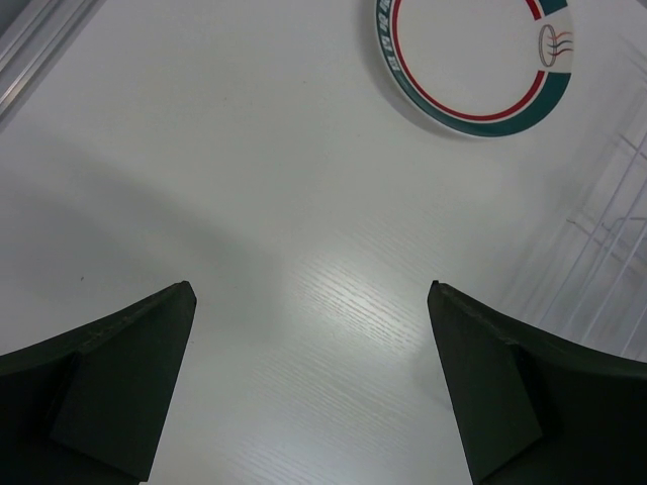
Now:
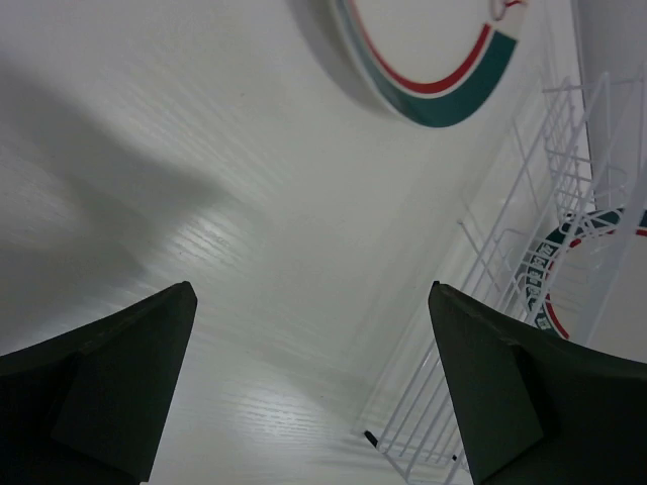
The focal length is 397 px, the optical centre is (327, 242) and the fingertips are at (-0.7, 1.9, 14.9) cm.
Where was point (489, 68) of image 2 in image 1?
[549, 94]
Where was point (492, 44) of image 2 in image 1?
[548, 80]
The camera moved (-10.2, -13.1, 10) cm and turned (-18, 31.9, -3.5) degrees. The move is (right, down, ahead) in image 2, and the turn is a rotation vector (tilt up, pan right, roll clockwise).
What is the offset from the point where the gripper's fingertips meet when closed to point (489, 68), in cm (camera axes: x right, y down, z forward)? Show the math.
In image 1: (549, 94)
Lens distortion: small
With the camera's turn undone = (549, 94) rotated by (18, -31.9, 3.5) degrees = (334, -29)
Parallax in x = 334 - 489 = -155 px
Pixels from centre = 334 - 327 = 7 px
Depth = (focal length · move right - pixels from centre · move ahead) / parallax = (397 · (-10.2) - 7 · 10) / (-155) = (-4049.4 - 70) / (-155) = -4119.4 / (-155) = 26.6 cm
Right of the camera ≈ 11.0 cm
Down from the camera ≈ -11.8 cm
From the fingertips = (right, down, depth) - fingertips = (11.0, -11.8, 26.6) - (-0.7, 1.9, 14.9) = (11.7, -13.7, 11.7) cm
If I closed now, would that point be between the fingertips? no
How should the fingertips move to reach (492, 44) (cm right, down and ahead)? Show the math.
In image 1: (548, 80)
Lens distortion: small
With the camera's turn undone = (548, 80) rotated by (18, -31.9, 3.5) degrees = (335, -46)
Parallax in x = 335 - 492 = -157 px
Pixels from centre = 335 - 327 = 8 px
Depth = (focal length · move right - pixels from centre · move ahead) / parallax = (397 · (-10.2) - 8 · 10) / (-157) = (-4049.4 - 80) / (-157) = -4129.4 / (-157) = 26.3 cm
Right of the camera ≈ 11.1 cm
Down from the camera ≈ -13.3 cm
From the fingertips = (right, down, depth) - fingertips = (11.1, -13.3, 26.3) - (-0.7, 1.9, 14.9) = (11.8, -15.2, 11.4) cm
If I closed now, would that point be between the fingertips? no
